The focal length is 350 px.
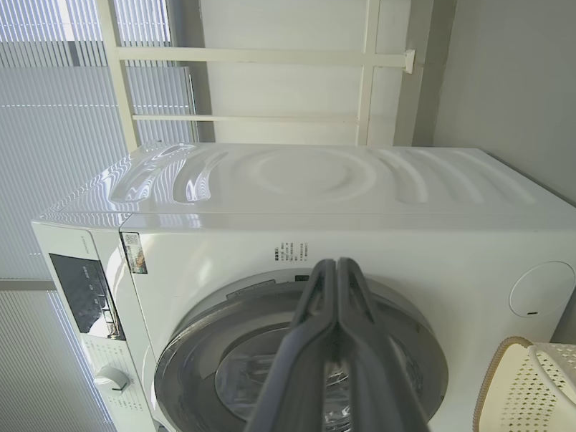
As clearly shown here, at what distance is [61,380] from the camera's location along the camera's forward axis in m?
1.984

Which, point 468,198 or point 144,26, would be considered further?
point 144,26

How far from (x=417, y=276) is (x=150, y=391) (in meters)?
0.476

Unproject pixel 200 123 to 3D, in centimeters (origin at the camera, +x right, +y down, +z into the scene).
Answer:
(-29.6, -31.6, 122.6)

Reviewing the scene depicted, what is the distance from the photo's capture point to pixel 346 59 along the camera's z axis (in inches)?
42.14

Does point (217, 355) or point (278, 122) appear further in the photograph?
point (278, 122)

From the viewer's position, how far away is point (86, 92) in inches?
50.38

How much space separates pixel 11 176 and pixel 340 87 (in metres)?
1.302

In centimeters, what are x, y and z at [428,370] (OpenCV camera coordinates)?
(20.1, 22.1, 48.9)

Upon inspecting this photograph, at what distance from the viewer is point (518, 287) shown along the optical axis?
0.483m

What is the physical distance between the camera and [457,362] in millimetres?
564

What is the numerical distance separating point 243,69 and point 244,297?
89.4cm

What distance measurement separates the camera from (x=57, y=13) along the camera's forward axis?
46.17 inches

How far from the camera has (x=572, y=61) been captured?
1.688 feet

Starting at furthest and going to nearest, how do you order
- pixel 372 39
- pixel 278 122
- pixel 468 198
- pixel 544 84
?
pixel 278 122
pixel 372 39
pixel 544 84
pixel 468 198

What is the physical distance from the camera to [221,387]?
1.931 feet

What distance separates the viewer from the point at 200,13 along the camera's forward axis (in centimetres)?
107.6

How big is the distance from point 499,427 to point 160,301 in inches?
23.51

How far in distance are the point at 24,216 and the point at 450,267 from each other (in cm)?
166.3

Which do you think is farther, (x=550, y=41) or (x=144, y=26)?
(x=144, y=26)

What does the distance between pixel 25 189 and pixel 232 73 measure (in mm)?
972

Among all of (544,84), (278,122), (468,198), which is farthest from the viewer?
(278,122)

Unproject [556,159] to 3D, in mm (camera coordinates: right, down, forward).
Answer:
(464, -98, 558)
